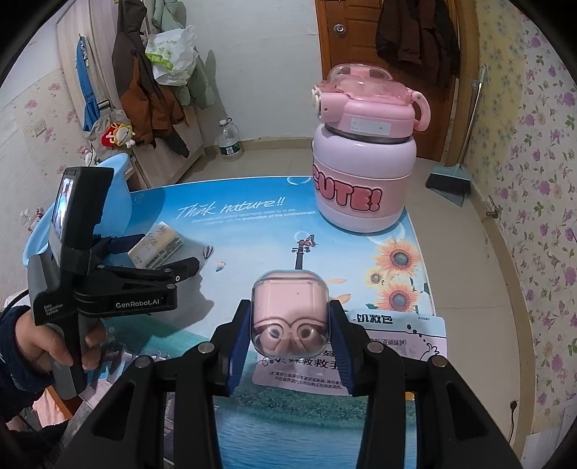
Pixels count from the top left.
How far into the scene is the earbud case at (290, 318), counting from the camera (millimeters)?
101 mm

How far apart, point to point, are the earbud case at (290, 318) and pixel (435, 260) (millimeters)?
943 mm

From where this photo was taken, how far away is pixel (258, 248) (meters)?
0.227 m

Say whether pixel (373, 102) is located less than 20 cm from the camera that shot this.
yes

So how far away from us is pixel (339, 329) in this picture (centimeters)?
9.0 cm

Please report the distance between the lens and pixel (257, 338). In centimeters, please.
10.3 cm

